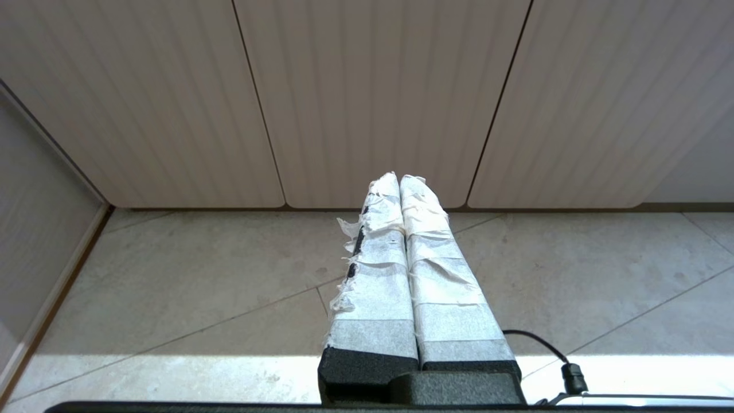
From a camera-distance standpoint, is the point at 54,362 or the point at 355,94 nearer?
the point at 355,94

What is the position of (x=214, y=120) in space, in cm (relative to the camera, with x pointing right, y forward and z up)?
(-28.7, 69.0, 17.2)

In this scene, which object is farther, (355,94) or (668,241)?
(668,241)

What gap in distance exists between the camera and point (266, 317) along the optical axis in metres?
0.783

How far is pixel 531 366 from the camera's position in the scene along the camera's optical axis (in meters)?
0.727

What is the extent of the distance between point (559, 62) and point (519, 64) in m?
0.064

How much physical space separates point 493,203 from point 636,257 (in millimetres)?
357

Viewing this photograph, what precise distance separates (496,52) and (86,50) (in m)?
0.647

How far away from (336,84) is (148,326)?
2.032 ft

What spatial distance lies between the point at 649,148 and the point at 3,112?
1245 millimetres

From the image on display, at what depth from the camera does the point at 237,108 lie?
26.34 inches

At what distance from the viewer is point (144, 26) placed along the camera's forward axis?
0.550 meters

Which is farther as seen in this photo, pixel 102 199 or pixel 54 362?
pixel 102 199

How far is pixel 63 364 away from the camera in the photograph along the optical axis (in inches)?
28.59

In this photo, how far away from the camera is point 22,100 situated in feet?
2.167

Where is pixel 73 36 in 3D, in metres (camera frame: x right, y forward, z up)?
(-0.450, 0.563, 0.270)

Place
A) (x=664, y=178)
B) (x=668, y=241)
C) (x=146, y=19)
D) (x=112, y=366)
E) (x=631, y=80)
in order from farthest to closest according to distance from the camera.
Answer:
(x=668, y=241) > (x=664, y=178) > (x=112, y=366) > (x=631, y=80) > (x=146, y=19)

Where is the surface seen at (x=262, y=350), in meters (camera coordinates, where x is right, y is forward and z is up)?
(-0.211, 0.739, -0.272)

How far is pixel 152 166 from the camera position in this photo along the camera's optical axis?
0.790 meters

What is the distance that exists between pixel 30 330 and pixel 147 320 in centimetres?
21.8

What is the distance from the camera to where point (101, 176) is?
2.678 ft

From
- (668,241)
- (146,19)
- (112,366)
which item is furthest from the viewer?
(668,241)

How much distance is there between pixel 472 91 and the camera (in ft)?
2.114
